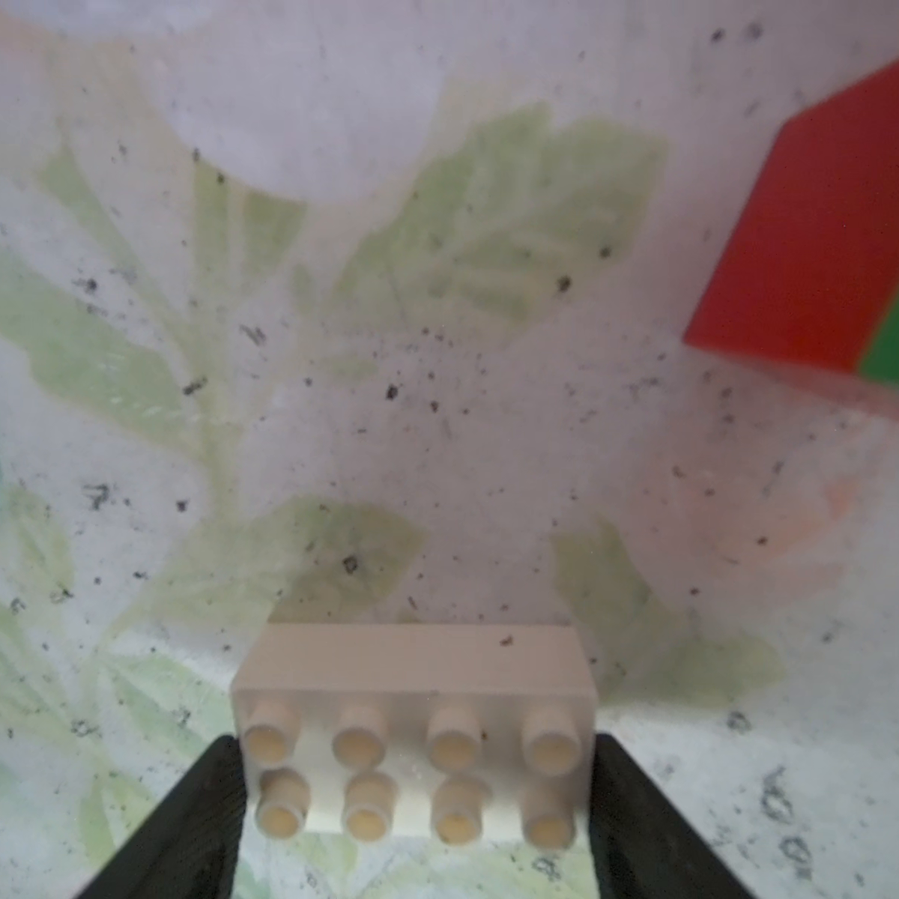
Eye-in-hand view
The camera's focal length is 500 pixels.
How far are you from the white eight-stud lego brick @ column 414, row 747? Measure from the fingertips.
0.009 meters
